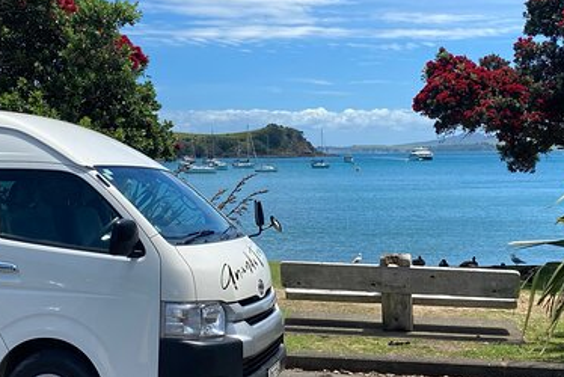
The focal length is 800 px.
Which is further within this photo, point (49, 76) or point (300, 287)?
point (49, 76)

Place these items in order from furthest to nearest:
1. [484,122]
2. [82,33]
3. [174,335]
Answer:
[484,122]
[82,33]
[174,335]

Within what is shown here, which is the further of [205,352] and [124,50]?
[124,50]

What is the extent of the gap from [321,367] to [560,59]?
10.3 metres

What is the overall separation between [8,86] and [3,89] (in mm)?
83

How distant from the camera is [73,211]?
5.25 meters

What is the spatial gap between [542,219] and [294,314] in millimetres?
36291

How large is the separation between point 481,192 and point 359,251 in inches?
1887

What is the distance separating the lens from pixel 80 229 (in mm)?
5202

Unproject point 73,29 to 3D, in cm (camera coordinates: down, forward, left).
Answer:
(-237, 1158, 312)

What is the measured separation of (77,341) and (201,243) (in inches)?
40.2

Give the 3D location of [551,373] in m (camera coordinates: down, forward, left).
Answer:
(1.58, 7.21, -2.31)

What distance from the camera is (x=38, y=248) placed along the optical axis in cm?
515

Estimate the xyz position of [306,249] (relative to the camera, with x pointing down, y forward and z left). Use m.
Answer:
(1.87, 25.01, -0.75)

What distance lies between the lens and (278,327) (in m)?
5.91

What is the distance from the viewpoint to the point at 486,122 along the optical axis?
16149mm

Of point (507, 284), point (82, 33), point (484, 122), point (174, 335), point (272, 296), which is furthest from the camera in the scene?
point (484, 122)

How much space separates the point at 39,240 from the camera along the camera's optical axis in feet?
17.1

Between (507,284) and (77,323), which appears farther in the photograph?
(507,284)

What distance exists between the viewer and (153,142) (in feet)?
40.1

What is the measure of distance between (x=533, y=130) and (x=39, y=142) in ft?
40.3

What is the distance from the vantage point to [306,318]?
8931mm

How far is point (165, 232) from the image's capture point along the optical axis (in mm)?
5306
